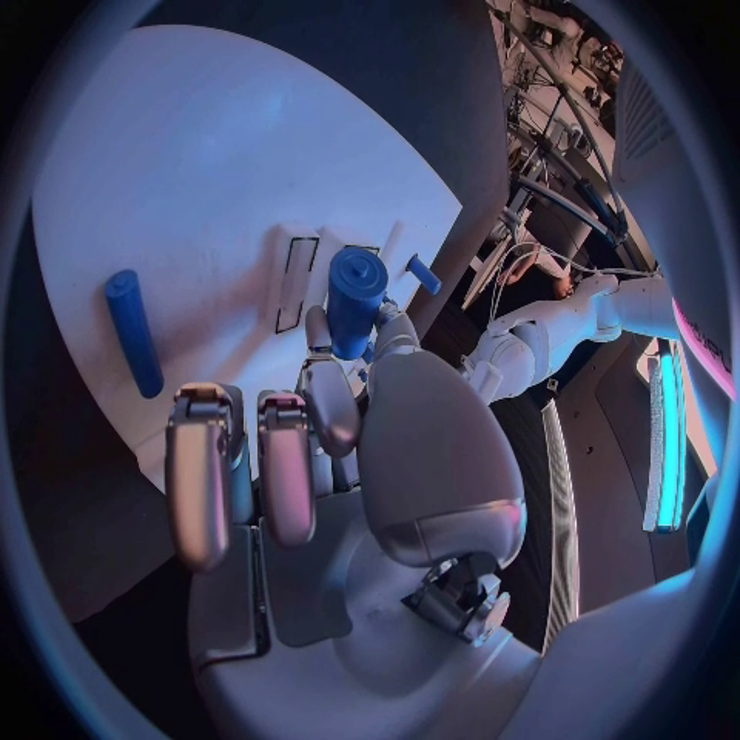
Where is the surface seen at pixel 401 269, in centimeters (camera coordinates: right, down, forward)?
(4.3, -9.3, 22.7)

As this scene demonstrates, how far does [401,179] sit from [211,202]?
13.5 centimetres

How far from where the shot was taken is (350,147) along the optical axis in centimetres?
9.2

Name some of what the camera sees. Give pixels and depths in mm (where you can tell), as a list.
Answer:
- blue peg (134, 330)
- blue cylinder (356, 295): 98 mm

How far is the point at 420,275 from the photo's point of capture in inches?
8.75

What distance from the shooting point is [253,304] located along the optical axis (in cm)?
11.3

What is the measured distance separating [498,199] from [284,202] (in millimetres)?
543

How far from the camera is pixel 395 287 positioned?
0.244m

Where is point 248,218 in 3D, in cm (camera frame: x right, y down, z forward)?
(-5.5, -5.7, 8.0)

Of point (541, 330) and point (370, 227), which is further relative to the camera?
point (541, 330)

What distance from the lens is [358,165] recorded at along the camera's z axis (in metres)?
0.104

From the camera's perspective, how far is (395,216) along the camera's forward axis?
16.2cm

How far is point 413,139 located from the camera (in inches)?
4.61

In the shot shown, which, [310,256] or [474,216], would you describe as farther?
[474,216]

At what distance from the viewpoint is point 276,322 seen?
126 mm

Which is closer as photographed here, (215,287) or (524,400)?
(215,287)

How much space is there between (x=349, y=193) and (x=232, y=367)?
4.81 inches

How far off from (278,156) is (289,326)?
0.276 feet
